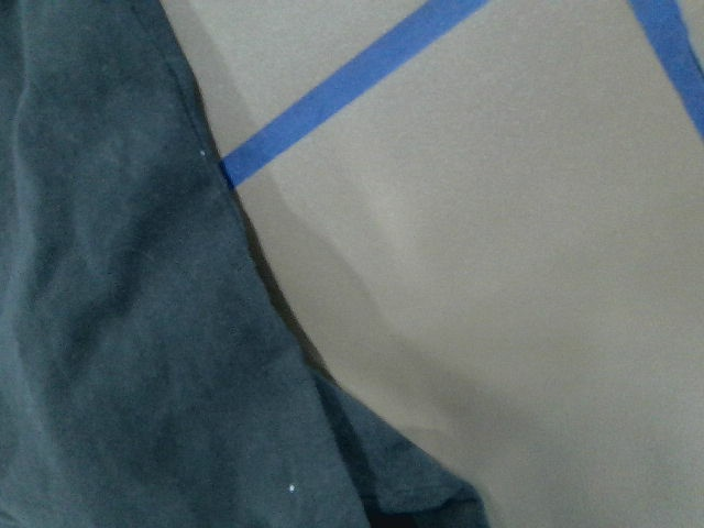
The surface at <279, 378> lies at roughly 0.178m from the camera.
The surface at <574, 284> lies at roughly 0.155m from the camera.
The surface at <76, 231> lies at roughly 0.171m from the camera.
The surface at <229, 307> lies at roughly 0.173m from the camera.
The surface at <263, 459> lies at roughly 0.177m from the camera.
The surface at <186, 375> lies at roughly 0.175m from the camera.
